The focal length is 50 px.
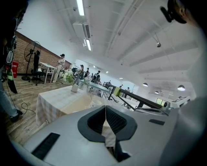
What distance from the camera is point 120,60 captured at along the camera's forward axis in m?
3.481

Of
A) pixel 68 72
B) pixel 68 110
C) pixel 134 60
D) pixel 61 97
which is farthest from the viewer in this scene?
pixel 134 60

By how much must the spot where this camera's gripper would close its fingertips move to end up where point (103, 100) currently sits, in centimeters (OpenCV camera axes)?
(-0.9, 22.7, 60.2)

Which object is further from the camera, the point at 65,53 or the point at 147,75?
the point at 147,75

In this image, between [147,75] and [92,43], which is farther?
[147,75]

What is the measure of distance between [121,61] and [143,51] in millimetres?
1818

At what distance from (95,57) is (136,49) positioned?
9.152ft

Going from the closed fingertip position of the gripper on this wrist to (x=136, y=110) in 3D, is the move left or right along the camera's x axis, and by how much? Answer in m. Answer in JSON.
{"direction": "right", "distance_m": 0.096}

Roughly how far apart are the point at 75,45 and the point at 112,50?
7.968ft

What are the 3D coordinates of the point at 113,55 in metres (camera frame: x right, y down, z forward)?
(0.709, -1.878, 3.203)

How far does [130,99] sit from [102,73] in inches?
133.55

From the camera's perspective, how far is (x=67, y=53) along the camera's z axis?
2.286 m

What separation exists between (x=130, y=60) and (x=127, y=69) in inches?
34.57

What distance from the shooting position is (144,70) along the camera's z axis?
3.181 metres

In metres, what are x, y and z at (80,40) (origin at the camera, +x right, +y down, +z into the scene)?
(-1.286, -2.368, 2.105)

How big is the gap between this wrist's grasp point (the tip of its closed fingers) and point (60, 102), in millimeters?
374

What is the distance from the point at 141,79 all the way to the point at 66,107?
514.2 centimetres

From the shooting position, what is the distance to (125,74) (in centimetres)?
374.6

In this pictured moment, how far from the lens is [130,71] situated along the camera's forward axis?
369.8cm

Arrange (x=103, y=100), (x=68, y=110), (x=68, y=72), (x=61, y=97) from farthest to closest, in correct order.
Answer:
1. (x=103, y=100)
2. (x=68, y=72)
3. (x=61, y=97)
4. (x=68, y=110)

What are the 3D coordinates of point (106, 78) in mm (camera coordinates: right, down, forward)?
(240, -333, 4125)

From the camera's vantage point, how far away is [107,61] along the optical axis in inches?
139.35

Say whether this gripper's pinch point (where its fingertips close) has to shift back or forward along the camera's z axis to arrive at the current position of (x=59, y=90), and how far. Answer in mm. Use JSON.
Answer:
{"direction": "forward", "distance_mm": 299}

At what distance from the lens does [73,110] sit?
283 mm

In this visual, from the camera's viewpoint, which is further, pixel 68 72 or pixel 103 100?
pixel 103 100

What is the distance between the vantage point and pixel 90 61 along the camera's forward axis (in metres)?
3.485

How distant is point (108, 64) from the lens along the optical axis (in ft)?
11.720
